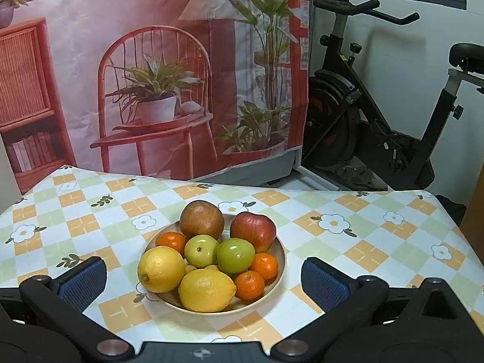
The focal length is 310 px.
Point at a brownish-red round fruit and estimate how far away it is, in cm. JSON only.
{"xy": [200, 216], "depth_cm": 42.9}
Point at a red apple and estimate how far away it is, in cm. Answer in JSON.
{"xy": [257, 229], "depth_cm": 39.4}
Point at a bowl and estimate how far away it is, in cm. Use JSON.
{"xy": [171, 297], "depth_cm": 36.0}
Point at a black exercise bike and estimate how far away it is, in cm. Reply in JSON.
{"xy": [337, 134], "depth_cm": 131.9}
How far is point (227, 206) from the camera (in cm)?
54.9
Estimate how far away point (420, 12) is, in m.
0.938
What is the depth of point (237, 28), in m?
1.017
